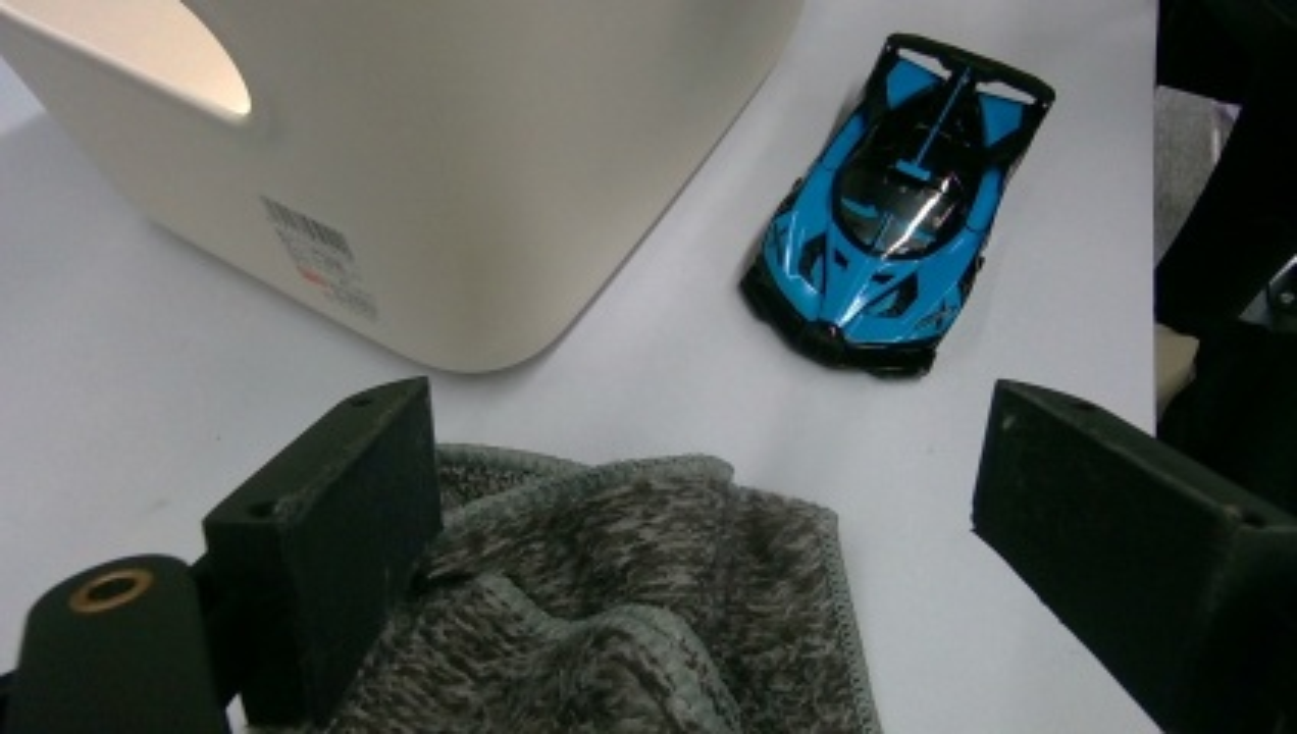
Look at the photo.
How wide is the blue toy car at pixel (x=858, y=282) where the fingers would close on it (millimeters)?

63

